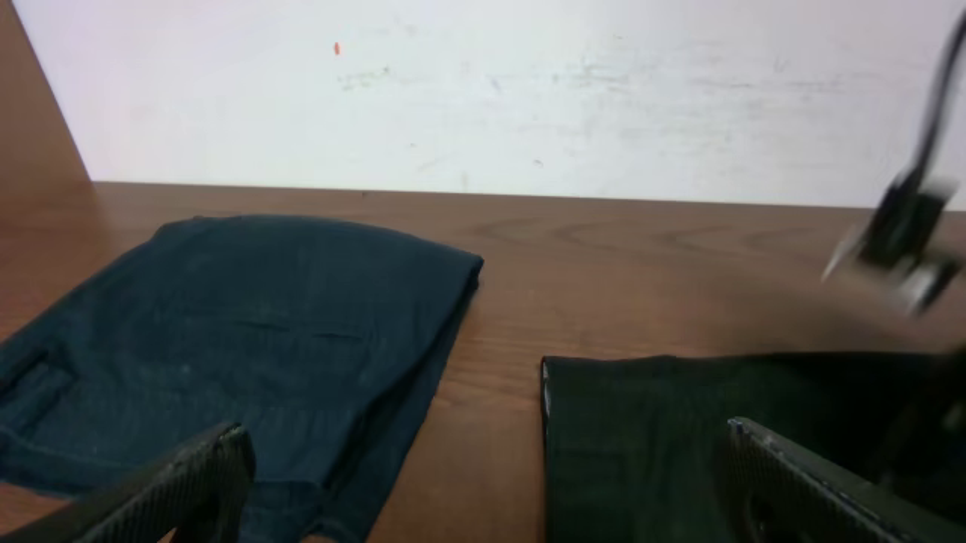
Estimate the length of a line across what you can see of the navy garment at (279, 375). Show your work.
Real span ~ 24.6 cm
Edges: (38, 317), (424, 411)
Span in the image = sqrt((424 - 38)**2 + (411 - 317)**2) = 397 px
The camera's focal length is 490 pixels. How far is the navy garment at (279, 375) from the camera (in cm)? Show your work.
Depth = focal length * real span / span in the image = 490 * 24.6 / 397 = 30.4 cm
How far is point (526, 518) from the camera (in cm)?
25.4
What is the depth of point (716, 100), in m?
0.54
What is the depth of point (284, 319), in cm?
32.0
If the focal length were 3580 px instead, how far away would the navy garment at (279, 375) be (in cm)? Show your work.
Depth = focal length * real span / span in the image = 3580 * 24.6 / 397 = 221.8 cm
